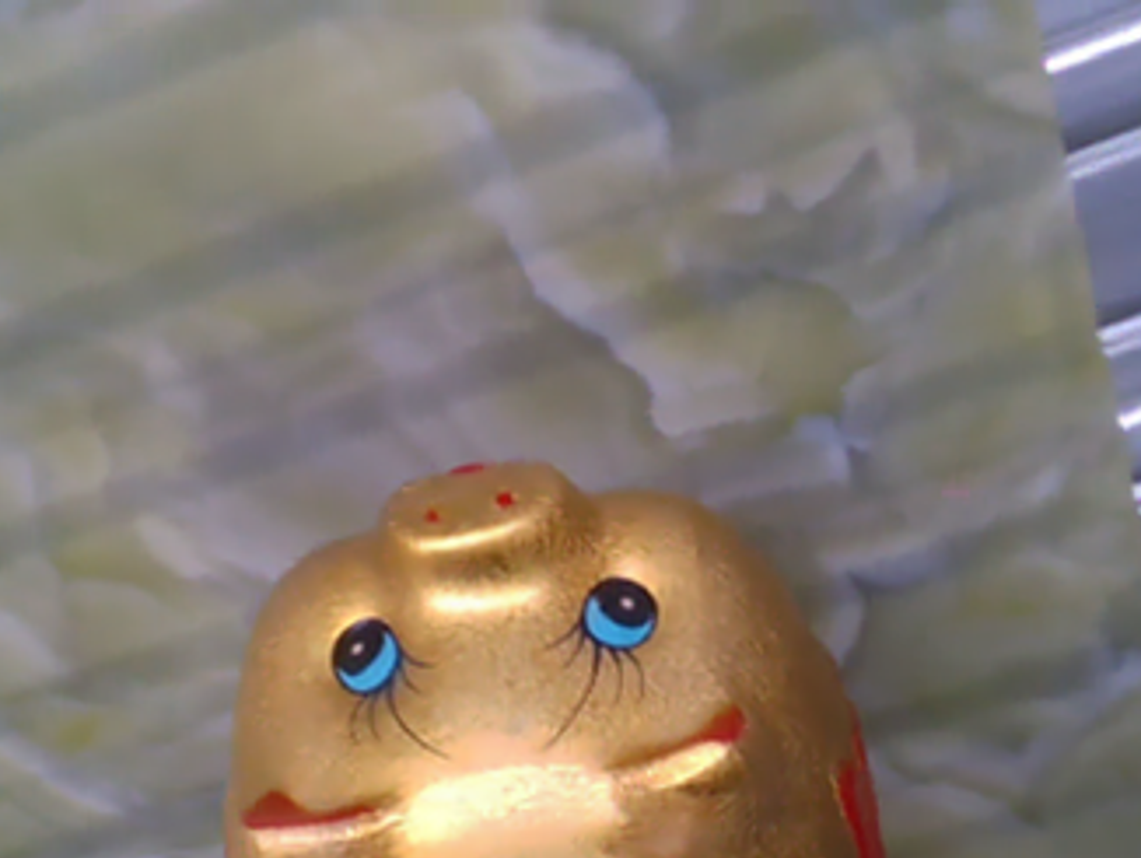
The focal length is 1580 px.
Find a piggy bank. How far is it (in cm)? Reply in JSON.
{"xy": [547, 793], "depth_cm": 25.8}
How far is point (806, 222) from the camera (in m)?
0.319
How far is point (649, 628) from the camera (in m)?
0.274
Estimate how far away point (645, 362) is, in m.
0.332
